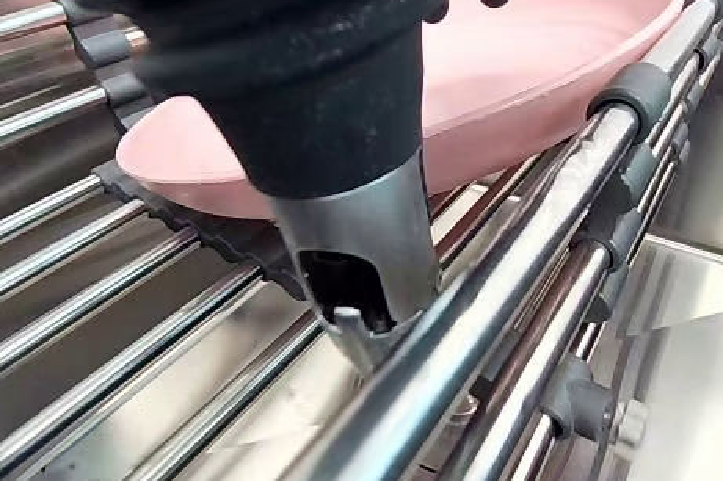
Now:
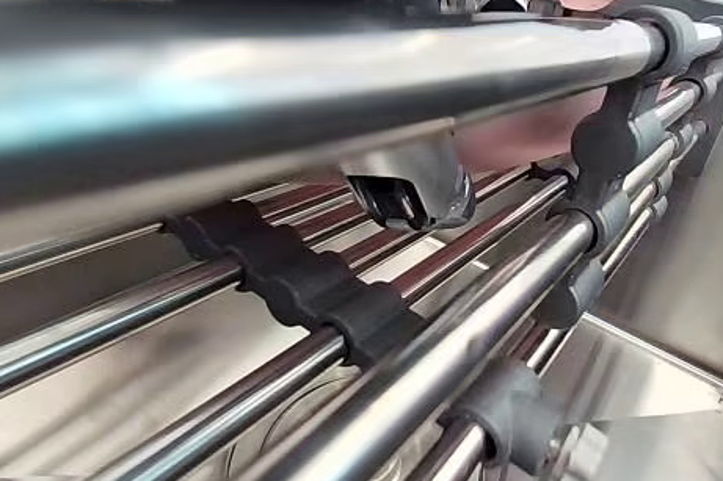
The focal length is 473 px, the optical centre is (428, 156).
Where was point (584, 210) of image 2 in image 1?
on the gripper
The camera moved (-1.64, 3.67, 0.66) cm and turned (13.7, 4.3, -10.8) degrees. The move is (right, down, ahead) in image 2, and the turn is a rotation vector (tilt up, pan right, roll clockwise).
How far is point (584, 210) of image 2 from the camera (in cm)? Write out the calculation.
In image 1: it moves with the camera, so can't triangulate
Estimated depth: about 9.0 cm
